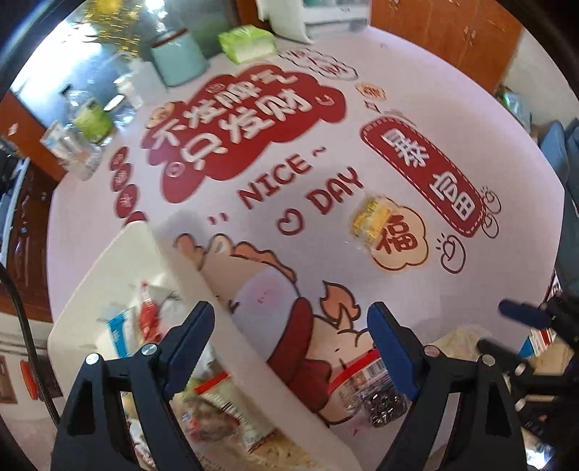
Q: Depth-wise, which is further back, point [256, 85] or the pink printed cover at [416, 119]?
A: Point [256, 85] lies farther out.
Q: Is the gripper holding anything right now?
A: It looks like the dark jaws at the bottom are on or right by a small red, white and black packet.
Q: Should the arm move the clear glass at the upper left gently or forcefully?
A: Gently
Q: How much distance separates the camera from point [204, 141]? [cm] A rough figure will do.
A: Its depth is about 29 centimetres.
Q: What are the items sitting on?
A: They're on a table with a pale pink cover printed with dark red and tan designs.
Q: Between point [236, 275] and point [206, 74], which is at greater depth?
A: Point [206, 74] is farther.
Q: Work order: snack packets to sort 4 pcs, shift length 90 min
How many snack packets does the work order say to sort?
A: 4 pcs
